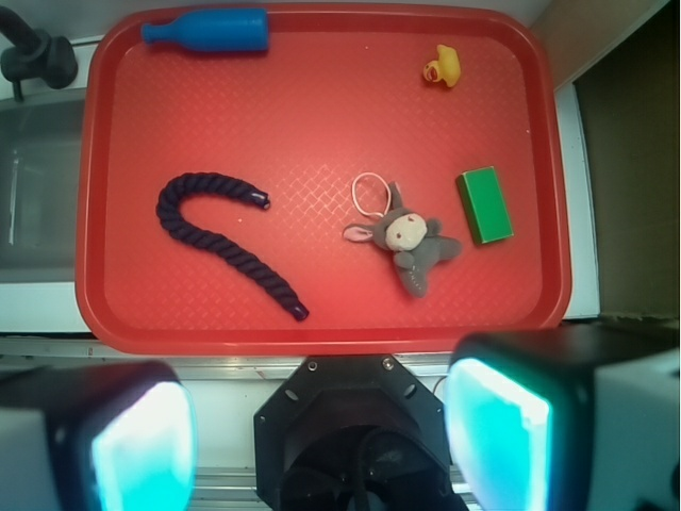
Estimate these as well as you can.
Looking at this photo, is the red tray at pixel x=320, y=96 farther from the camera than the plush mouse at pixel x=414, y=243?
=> Yes
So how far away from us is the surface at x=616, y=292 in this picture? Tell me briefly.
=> From the lens, the surface at x=616, y=292 is about 0.292m away.
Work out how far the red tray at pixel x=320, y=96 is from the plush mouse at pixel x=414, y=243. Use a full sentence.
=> The distance separating the red tray at pixel x=320, y=96 and the plush mouse at pixel x=414, y=243 is roughly 0.153m.
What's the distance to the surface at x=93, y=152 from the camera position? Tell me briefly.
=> The surface at x=93, y=152 appears at a camera distance of 0.285m.
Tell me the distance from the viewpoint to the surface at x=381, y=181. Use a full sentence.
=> The z-distance from the camera to the surface at x=381, y=181 is 0.295m.
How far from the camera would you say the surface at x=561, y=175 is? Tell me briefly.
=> The surface at x=561, y=175 appears at a camera distance of 0.291m.
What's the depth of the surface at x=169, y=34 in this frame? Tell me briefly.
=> The surface at x=169, y=34 sits 0.285m from the camera.
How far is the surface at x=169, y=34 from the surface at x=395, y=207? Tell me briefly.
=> The surface at x=169, y=34 and the surface at x=395, y=207 are 0.241m apart.
